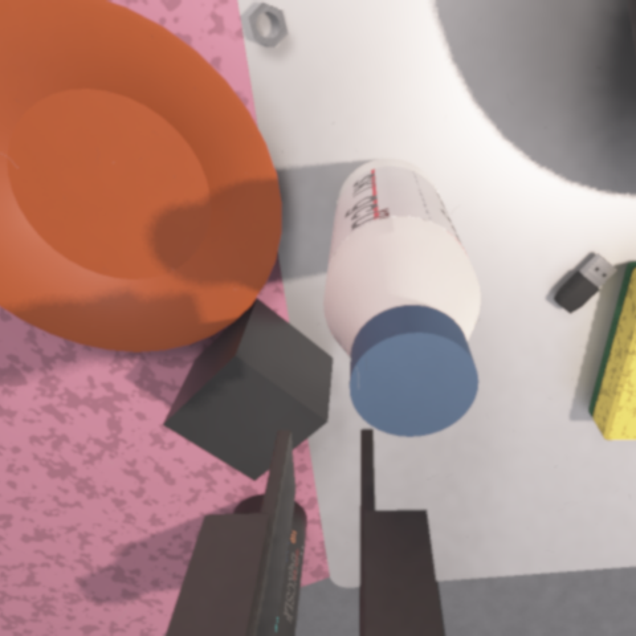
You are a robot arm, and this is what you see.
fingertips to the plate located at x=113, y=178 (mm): 158
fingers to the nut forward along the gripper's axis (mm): 115
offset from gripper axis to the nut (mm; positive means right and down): (-26, -102)
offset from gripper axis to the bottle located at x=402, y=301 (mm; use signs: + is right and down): (+21, -44)
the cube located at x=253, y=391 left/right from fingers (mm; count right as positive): -37
